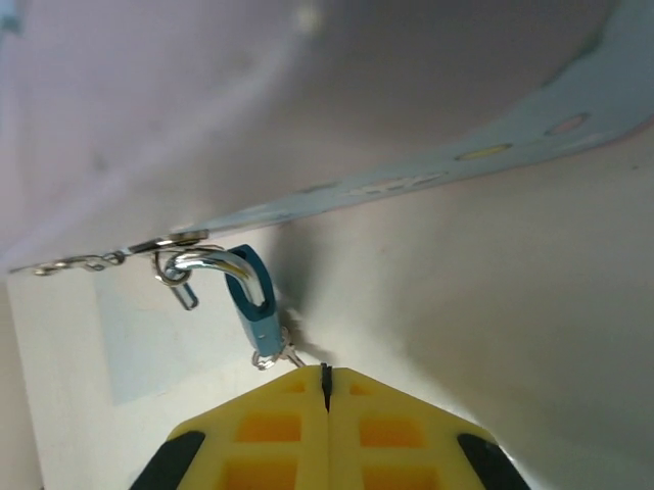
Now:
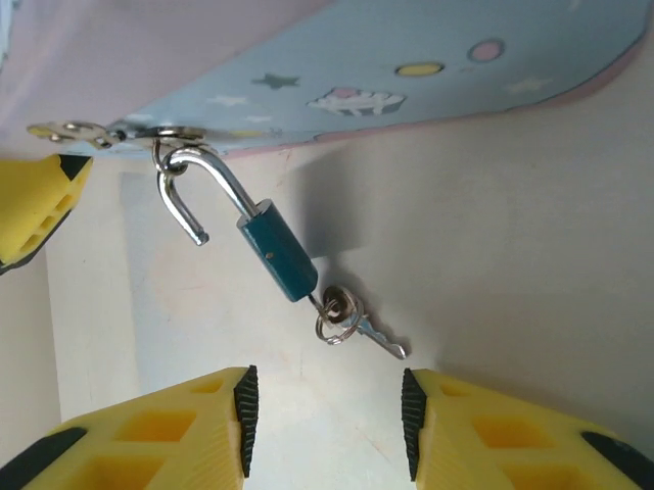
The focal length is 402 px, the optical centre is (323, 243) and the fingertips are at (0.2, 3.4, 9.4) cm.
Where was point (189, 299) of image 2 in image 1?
[143, 319]
